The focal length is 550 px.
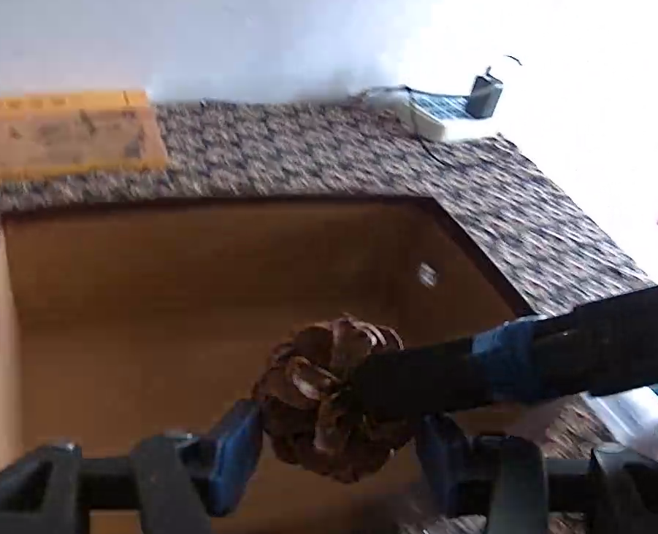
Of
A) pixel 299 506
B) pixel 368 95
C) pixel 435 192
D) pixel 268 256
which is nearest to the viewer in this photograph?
pixel 299 506

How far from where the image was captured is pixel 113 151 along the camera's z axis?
538mm

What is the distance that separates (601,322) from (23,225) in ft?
1.00

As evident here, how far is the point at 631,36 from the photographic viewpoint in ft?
3.20

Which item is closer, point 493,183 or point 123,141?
point 123,141

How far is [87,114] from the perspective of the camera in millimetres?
578

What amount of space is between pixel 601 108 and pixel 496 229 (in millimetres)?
689

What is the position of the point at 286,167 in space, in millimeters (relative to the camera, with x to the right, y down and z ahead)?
(-49, -114, 615)

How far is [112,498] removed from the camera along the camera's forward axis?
8.6cm

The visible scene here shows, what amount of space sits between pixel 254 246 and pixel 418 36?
0.55m

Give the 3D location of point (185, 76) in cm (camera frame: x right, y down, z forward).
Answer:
(-19.0, -25.0, 66.9)

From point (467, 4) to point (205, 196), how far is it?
0.64m

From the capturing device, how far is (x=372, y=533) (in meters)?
0.30

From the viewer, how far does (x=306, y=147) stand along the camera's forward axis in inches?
26.02

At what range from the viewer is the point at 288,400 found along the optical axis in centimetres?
13.5

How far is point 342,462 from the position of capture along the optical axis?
0.430 ft

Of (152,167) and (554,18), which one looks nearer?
(152,167)

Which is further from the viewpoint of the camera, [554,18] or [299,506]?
[554,18]

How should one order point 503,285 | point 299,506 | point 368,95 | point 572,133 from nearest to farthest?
point 299,506, point 503,285, point 368,95, point 572,133

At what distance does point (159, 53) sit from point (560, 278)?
1.827 feet

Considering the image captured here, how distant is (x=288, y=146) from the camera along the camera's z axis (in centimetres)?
65.4

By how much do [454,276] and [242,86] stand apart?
469mm

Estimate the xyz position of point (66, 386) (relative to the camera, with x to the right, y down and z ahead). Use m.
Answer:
(-0.173, 0.077, 0.322)
